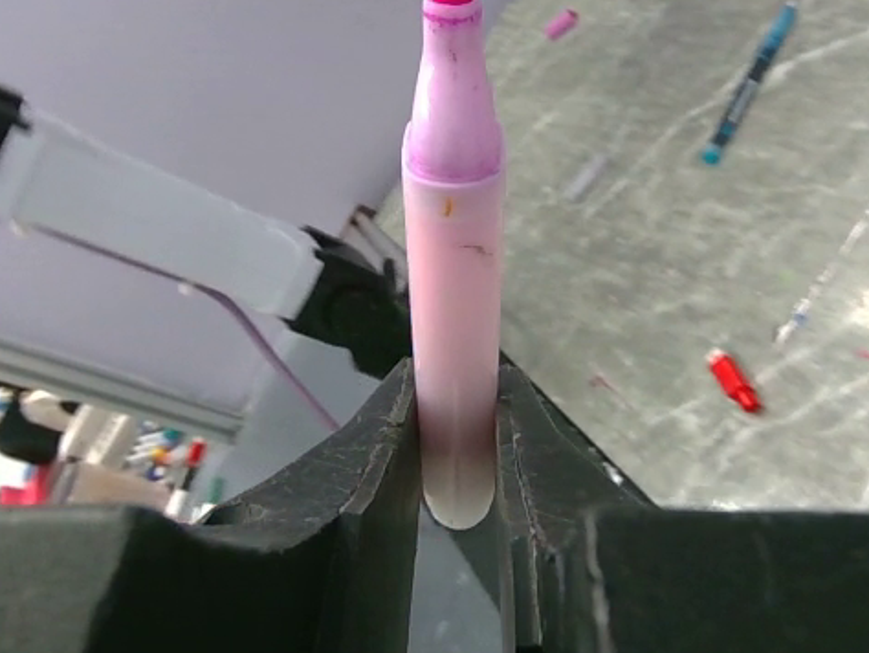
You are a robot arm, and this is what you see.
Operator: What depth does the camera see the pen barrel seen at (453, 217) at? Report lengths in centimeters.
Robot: 9.8
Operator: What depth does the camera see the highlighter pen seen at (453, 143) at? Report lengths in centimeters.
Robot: 9.2
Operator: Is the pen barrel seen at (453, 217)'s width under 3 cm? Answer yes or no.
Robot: Yes
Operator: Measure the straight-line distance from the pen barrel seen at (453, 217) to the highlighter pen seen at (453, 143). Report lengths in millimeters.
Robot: 11
